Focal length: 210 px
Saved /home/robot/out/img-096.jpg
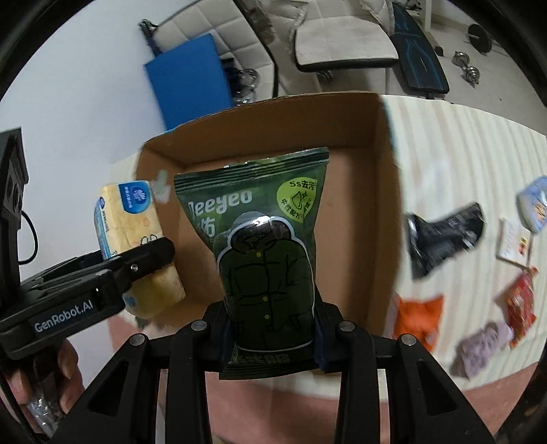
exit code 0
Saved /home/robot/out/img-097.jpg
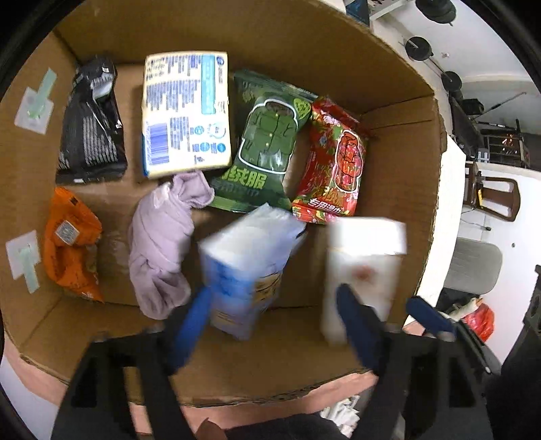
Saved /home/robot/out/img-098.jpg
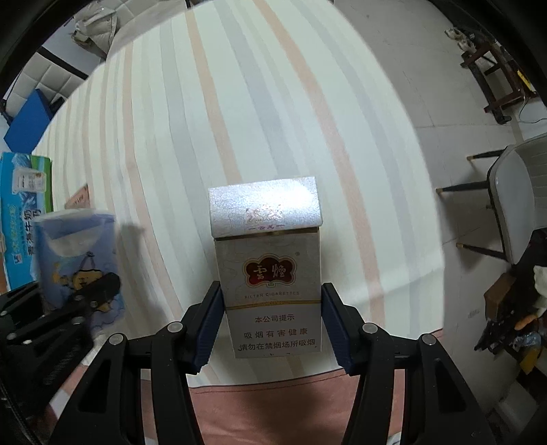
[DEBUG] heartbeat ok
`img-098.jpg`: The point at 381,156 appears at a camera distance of 140 mm.
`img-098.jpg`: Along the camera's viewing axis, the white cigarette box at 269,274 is 107 mm out.
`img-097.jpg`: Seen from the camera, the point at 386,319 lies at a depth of 160 mm.
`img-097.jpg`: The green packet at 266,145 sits 133 mm from the camera.
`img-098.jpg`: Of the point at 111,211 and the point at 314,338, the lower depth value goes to the point at 314,338.
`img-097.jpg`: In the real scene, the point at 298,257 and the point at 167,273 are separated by 127 mm, point to point.
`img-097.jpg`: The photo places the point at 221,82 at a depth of 113 mm.
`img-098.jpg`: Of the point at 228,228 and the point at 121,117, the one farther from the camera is the point at 121,117.
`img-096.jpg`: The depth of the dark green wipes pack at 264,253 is 82 mm.
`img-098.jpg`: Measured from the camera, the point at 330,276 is 154 mm away.
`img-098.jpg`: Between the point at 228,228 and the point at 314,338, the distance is 80 mm.
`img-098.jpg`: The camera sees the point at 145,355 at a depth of 58 mm.
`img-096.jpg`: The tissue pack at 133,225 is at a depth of 166 mm.
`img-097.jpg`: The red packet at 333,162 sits 156 mm from the camera.
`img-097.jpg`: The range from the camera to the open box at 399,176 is 161 mm.
